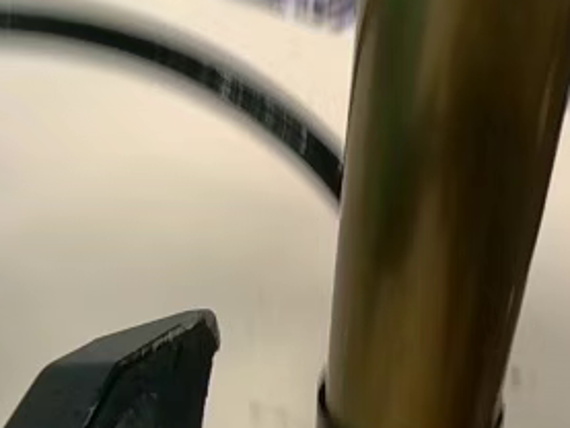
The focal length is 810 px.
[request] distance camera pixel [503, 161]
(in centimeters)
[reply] 9
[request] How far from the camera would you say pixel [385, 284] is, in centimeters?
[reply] 10
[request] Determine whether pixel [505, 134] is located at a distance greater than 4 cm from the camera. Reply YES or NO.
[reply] YES
